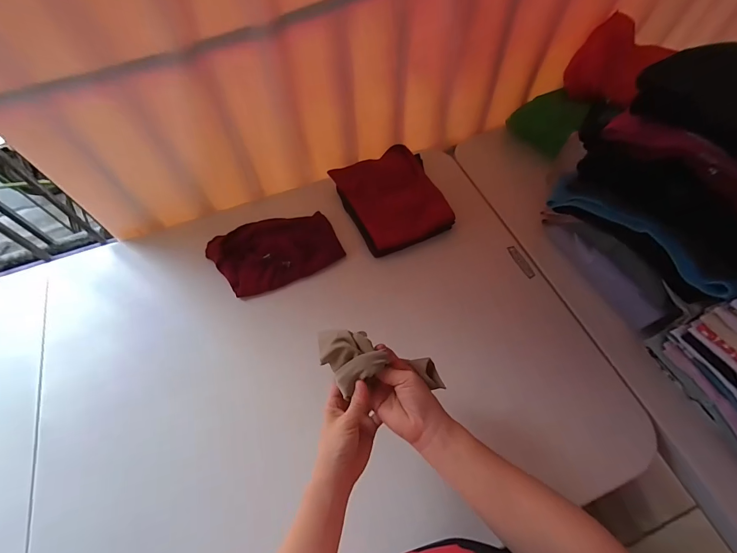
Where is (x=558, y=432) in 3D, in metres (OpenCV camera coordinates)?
(0.317, 0.261, 0.574)

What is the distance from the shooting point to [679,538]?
3.379 feet

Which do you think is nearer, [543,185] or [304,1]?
[304,1]

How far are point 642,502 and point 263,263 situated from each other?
1383 millimetres

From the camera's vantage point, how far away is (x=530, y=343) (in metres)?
0.632

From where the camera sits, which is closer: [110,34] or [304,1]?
[110,34]

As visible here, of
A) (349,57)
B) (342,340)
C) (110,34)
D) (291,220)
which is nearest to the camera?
(342,340)

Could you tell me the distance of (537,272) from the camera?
66.0 centimetres

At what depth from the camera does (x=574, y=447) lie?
0.556 m

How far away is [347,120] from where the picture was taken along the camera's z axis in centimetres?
71.7

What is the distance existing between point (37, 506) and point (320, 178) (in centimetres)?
73.9

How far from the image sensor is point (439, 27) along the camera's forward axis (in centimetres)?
64.3

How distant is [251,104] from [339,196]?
0.800 ft

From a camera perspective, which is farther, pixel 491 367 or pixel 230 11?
pixel 491 367

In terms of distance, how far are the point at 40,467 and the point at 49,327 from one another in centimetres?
24.5

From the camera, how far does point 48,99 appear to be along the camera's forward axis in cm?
48.7

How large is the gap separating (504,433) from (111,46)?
2.802 ft

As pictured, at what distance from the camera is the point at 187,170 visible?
0.664 meters

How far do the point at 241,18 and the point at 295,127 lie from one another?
0.667ft

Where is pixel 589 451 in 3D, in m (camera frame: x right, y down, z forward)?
(0.349, 0.276, 0.543)

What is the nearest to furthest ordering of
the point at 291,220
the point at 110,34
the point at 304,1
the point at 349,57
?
the point at 110,34 < the point at 304,1 < the point at 349,57 < the point at 291,220

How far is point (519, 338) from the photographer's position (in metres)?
0.640

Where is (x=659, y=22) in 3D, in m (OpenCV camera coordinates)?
(0.675, -0.588, 0.796)
